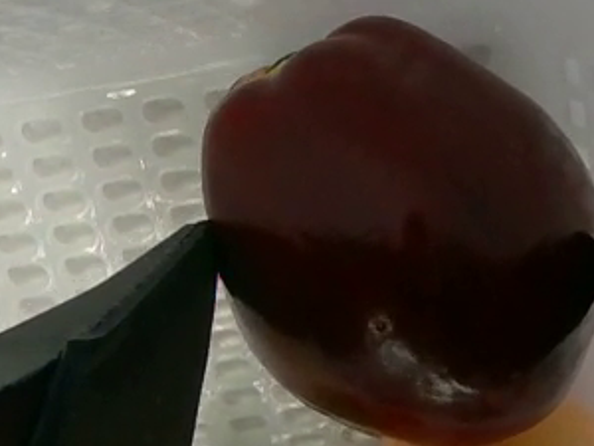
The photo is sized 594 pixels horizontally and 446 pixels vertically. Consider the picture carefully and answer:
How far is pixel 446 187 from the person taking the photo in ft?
0.403

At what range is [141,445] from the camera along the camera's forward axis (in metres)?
0.113

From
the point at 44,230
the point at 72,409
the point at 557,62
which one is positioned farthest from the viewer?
the point at 44,230

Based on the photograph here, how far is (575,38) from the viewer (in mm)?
181

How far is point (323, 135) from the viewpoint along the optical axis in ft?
0.424

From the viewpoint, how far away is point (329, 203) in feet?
0.423

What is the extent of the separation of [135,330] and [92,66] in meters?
0.106

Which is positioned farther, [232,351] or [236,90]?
[232,351]

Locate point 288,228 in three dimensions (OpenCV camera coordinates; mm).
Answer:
(-1, 1, 134)

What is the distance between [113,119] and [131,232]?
0.102ft

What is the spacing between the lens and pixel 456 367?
0.418 feet

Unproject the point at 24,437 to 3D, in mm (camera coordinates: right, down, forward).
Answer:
(-26, 20, 82)

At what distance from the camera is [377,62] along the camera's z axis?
13.0cm

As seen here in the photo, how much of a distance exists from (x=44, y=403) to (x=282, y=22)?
12.4 centimetres

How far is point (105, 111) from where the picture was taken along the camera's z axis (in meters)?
0.205

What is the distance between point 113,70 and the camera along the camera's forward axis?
198mm

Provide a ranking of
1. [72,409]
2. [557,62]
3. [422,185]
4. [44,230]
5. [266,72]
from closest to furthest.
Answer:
[72,409] < [422,185] < [266,72] < [557,62] < [44,230]

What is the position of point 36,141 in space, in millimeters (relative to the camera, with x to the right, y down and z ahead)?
(-66, -21, 210)

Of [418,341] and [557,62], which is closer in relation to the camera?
[418,341]

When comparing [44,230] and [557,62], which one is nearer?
[557,62]

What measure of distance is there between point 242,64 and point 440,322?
9.7 centimetres

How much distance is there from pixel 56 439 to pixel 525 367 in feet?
0.248

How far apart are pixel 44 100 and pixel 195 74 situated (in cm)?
3.9
